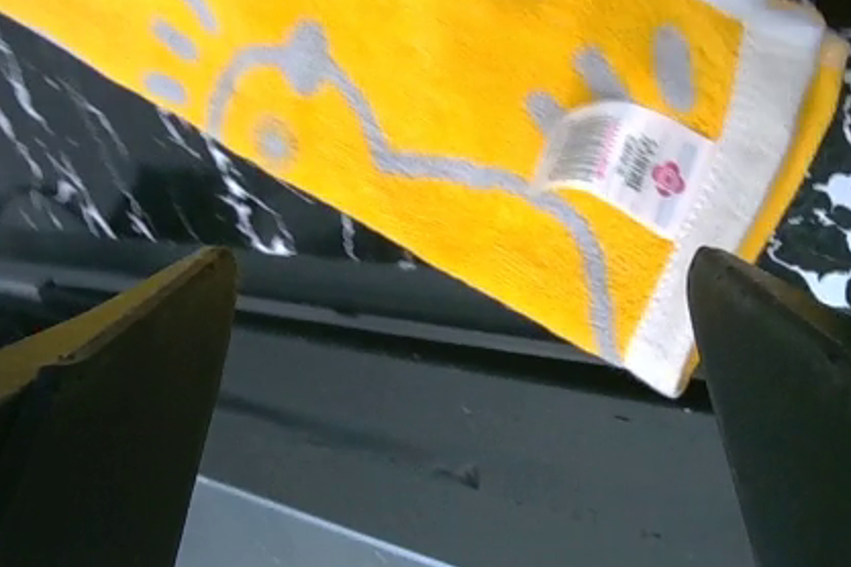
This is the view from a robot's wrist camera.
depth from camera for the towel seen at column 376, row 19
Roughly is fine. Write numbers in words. two hundred twenty-nine millimetres
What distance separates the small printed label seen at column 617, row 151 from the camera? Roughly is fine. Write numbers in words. two hundred seven millimetres
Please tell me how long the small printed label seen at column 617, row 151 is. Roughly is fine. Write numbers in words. forty millimetres
